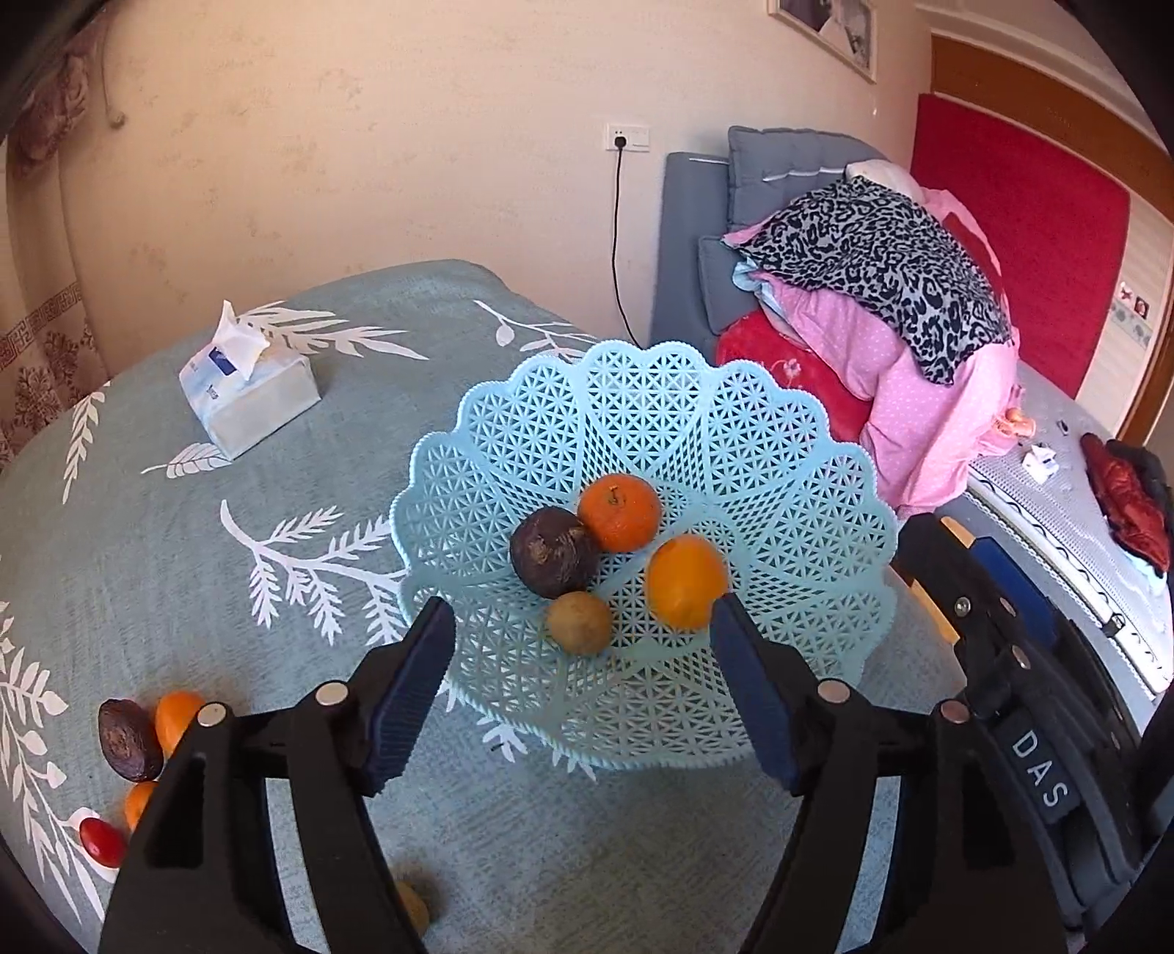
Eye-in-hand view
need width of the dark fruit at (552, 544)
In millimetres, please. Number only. 40
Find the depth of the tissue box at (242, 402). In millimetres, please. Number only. 247
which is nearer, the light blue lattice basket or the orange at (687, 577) orange
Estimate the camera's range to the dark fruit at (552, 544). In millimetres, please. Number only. 191
